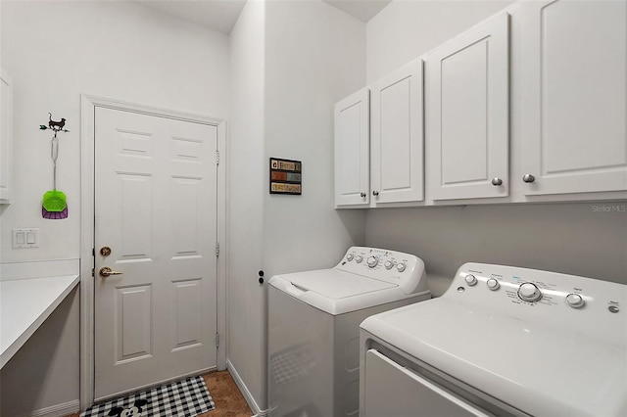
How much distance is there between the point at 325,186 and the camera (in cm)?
200

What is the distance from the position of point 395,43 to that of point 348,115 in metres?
0.65

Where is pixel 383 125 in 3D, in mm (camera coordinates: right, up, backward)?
(402, 475, -1624)

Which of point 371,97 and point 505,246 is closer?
point 505,246

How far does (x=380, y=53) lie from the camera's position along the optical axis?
2.12 m

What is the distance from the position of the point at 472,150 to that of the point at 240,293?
1.75 meters

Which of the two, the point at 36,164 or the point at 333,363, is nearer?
the point at 333,363

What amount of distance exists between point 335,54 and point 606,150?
1726mm

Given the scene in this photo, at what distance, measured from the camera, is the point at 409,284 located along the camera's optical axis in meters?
1.47

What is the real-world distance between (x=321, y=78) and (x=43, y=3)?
1841 mm

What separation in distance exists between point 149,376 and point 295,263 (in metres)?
1.42

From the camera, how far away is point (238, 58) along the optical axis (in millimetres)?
2209

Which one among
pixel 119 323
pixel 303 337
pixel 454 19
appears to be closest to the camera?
pixel 303 337

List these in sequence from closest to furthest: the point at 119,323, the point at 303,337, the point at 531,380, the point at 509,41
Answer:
the point at 531,380, the point at 509,41, the point at 303,337, the point at 119,323

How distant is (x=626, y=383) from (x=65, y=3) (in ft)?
10.5

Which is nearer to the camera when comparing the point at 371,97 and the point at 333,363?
the point at 333,363

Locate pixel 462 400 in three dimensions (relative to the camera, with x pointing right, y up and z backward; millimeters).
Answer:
(392, -505, -742)

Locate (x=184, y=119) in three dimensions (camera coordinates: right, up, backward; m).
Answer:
(-1.01, 0.70, -2.22)

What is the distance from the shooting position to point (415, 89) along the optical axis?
143 centimetres

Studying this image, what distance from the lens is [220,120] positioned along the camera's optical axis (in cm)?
235

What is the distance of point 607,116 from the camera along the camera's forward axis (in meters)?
0.85

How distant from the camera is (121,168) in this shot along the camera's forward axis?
2006mm

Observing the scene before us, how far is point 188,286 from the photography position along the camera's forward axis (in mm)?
2236
